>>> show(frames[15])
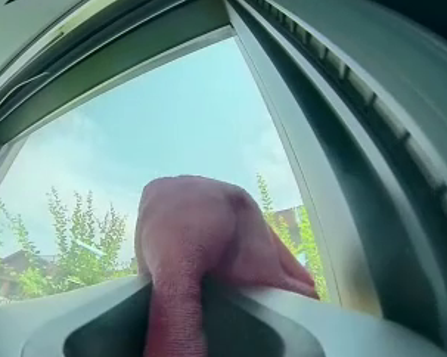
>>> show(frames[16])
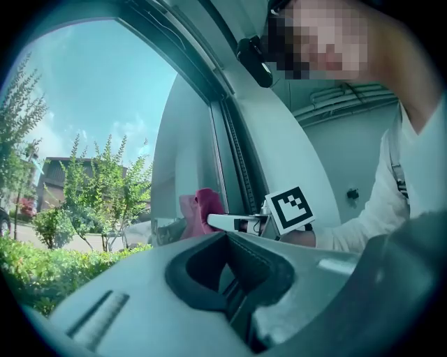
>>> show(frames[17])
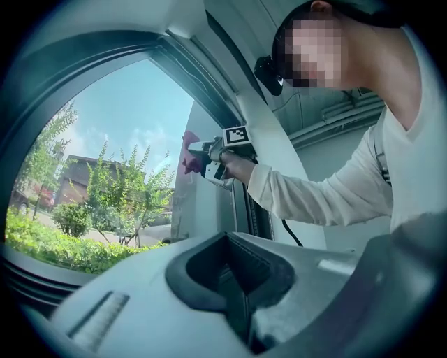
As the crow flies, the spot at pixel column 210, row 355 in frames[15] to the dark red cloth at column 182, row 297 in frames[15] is 31 millimetres.
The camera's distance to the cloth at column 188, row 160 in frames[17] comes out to 288 millimetres.
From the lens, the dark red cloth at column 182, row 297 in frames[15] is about 89 millimetres away.
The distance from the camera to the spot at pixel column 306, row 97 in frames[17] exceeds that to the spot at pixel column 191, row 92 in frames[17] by 756 millimetres.
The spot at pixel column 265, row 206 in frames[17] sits 245 millimetres from the camera.
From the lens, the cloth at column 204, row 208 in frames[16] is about 217 millimetres away.
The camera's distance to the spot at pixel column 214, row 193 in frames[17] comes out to 651 millimetres.
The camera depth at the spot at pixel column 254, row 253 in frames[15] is 106 millimetres.
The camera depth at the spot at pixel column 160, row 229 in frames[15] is 102 millimetres.
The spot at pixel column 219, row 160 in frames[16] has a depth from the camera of 406 millimetres.
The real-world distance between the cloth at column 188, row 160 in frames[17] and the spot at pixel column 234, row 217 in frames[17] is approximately 347 millimetres.
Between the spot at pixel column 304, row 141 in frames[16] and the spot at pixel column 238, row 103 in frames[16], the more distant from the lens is the spot at pixel column 238, row 103 in frames[16].
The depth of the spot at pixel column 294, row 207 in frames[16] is 141 millimetres.
